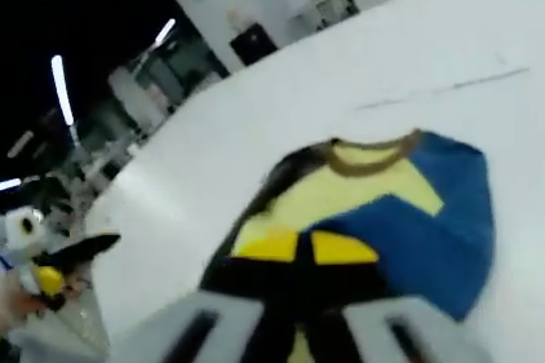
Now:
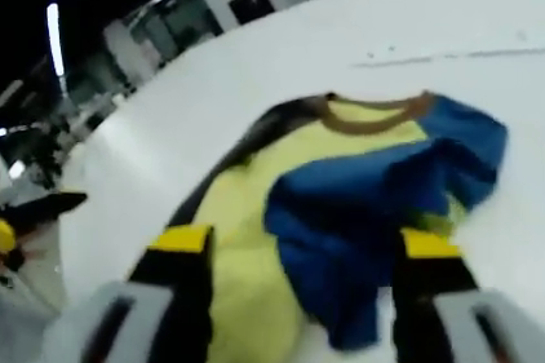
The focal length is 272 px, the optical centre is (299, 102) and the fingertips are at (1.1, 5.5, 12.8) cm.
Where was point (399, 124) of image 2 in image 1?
[395, 162]
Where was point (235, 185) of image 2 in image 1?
[263, 229]
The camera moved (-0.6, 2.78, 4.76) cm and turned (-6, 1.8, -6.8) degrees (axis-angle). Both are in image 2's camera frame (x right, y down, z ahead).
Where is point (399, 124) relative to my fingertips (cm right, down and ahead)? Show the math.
Match in image 1: (395, 162)
Lens distortion: small
Without the rotation = (395, 162) rotated by (6, -1.8, 6.8) degrees = (378, 142)
Disparity in x = 378 − 399 = -21 px
Pixels from centre = 378 − 299 = 79 px
Depth = (focal length × move right − pixels from centre × move ahead) ÷ disparity = (272 × (-0.6) − 79 × 4.76) ÷ (-21) = (-163.2 − 376.04) ÷ (-21) = -539.24 ÷ (-21) = 25.7 cm
Right of the camera ≈ 10.0 cm
Down from the camera ≈ 2.2 cm
Offset = (right, down, depth) − fingertips = (10.0, 2.2, 25.7) − (1.1, 5.5, 12.8) = (8.9, -3.3, 12.9) cm
If I closed now, would that point be between the fingertips? no
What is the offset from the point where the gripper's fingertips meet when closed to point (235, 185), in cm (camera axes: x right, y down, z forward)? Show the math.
Match in image 1: (263, 229)
Lens distortion: too large to triangulate
Depth ≈ 26.4 cm
Right of the camera ≈ -6.5 cm
Down from the camera ≈ 8.5 cm
Offset = (right, down, depth) − fingertips = (-6.5, 8.5, 26.4) − (1.1, 5.5, 12.8) = (-7.6, 3.0, 13.6) cm
If I closed now, would that point be between the fingertips? no
